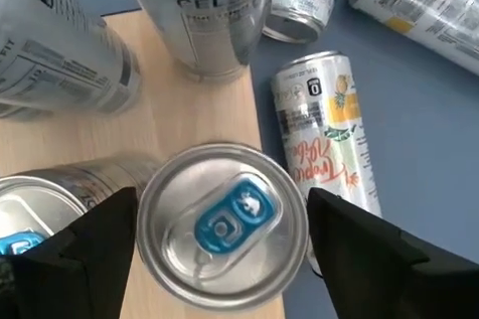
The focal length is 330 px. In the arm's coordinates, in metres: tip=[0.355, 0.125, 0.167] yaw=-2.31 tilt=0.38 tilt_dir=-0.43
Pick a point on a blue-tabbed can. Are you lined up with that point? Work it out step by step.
Blue-tabbed can: pixel (220, 220)
Spot straight below the gripper: (228, 201)
Error right in the image ≈ -0.002 m
Error up in the image ≈ -0.004 m
Image right, in the arm's axes = (cos(yaw), sin(yaw)) = (cos(-2.31), sin(-2.31)) = (-0.674, -0.739)
Image up, in the arm's axes = (-sin(yaw), cos(yaw)) = (0.739, -0.674)
Move = error right * image right + error up * image up = -0.002 * (-0.674, -0.739) + (-0.004) * (0.739, -0.674) = (-0.002, 0.004) m
Target = tip + move = (0.355, 0.125) + (-0.002, 0.004) = (0.353, 0.129) m
Distance to move = sqrt((-0.002)^2 + 0.004^2) = 0.004 m
Lined up (within 0.02 m)? 0.004 < 0.02, so yes
